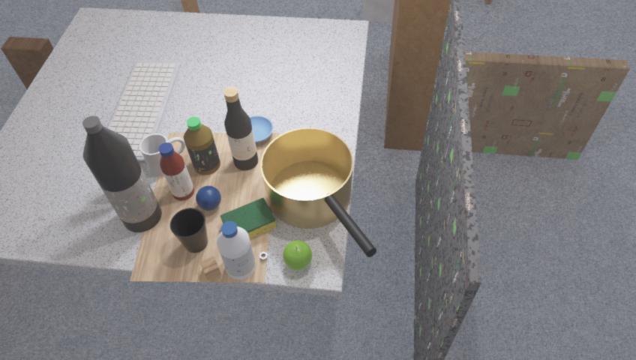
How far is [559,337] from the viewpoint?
1801 mm

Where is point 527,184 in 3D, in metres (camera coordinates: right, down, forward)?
(0.877, 0.017, 2.194)

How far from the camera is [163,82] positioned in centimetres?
143.8

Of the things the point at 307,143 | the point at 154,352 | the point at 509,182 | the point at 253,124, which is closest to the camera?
the point at 307,143

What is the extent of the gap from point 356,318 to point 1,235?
1152mm

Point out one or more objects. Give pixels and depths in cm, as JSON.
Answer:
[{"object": "ball", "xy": [208, 198], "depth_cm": 115.6}, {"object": "bottle", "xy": [201, 147], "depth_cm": 118.0}]

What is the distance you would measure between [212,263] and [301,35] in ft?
2.610

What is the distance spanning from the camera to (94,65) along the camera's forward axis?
1517mm

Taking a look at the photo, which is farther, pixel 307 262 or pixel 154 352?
pixel 154 352

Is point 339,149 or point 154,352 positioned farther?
point 154,352

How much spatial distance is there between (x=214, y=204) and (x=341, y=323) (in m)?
0.884

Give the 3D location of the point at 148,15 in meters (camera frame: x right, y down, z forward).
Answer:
(-0.536, -0.520, 1.655)

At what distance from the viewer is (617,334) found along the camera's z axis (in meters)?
1.801

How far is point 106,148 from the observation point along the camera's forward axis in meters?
0.970

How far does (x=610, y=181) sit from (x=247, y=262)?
178.0 cm

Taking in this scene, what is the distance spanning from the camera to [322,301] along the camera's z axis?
1.909 meters

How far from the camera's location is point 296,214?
1.115m

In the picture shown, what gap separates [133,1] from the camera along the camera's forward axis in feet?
10.100
